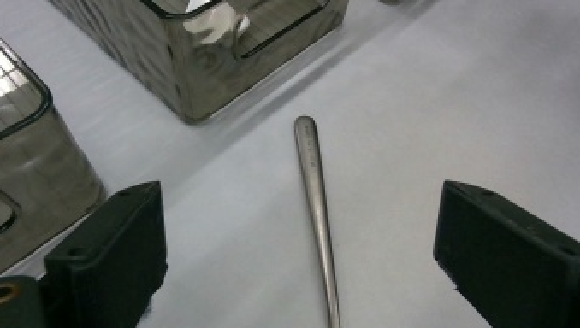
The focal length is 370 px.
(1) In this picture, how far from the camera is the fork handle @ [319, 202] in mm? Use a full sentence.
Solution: The distance from the camera to the fork handle @ [319, 202] is 200 mm.
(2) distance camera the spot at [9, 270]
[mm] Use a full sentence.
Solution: The depth at the spot at [9, 270] is 163 mm.
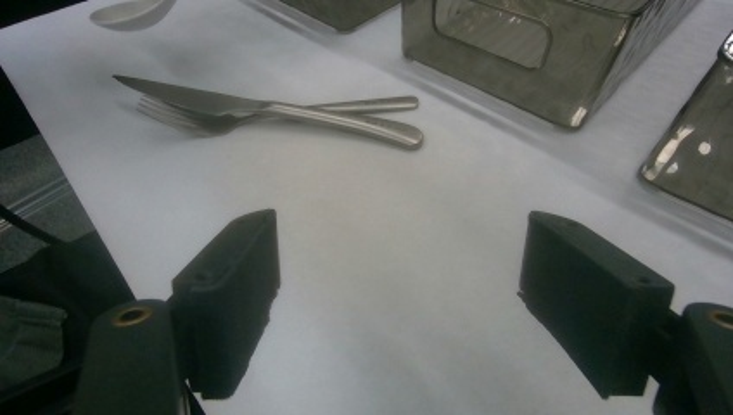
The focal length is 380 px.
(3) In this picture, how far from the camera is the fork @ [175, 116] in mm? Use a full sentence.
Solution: The distance from the camera to the fork @ [175, 116] is 277 mm.
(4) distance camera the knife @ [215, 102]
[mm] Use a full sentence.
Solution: The depth at the knife @ [215, 102] is 265 mm.
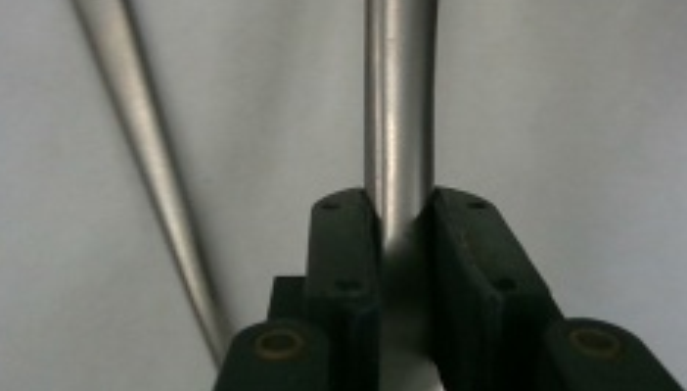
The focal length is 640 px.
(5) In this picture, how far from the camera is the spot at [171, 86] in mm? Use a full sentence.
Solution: The distance from the camera to the spot at [171, 86] is 141 mm.
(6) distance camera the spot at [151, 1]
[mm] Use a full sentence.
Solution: The depth at the spot at [151, 1] is 142 mm.
